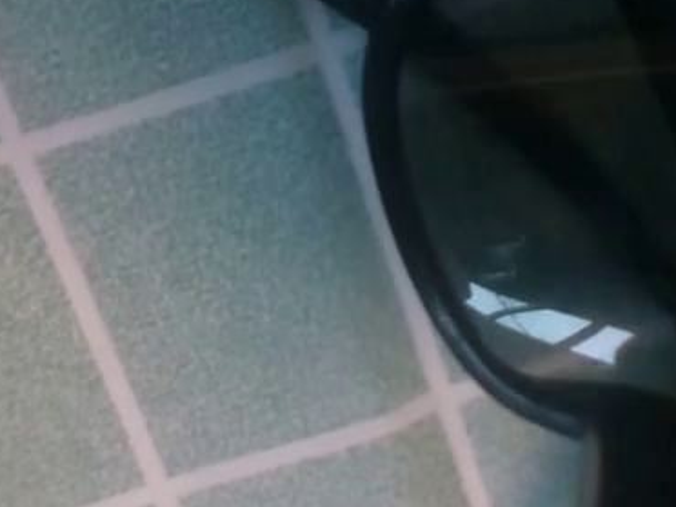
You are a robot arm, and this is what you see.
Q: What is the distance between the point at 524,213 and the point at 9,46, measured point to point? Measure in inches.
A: Approx. 2.5 inches
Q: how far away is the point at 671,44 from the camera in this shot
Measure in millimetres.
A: Approx. 127 millimetres
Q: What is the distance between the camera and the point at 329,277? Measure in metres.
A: Approx. 0.137 metres
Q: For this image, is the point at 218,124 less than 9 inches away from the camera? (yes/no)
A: Yes
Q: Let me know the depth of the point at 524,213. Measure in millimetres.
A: Approx. 134 millimetres
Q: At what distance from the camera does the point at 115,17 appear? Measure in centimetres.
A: Approx. 12.9 centimetres
